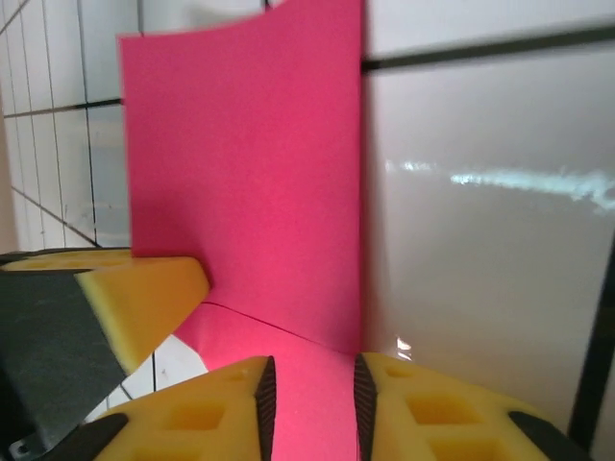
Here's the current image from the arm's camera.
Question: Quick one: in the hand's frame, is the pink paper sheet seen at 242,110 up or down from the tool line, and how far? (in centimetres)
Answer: up: 5.3 centimetres

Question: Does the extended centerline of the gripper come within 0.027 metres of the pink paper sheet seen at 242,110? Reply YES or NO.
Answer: NO

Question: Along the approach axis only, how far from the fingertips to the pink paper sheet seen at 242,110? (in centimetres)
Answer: about 6.1 centimetres

